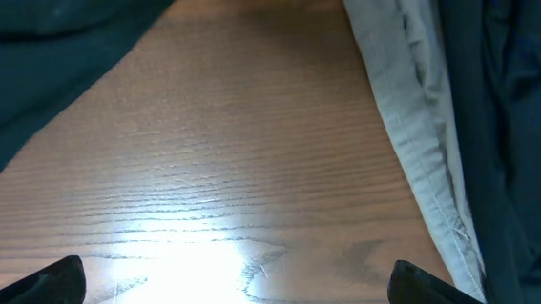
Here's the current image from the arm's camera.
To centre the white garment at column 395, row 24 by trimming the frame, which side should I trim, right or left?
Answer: left
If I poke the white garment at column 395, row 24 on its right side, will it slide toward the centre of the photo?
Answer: yes
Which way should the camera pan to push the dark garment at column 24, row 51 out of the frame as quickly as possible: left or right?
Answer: right
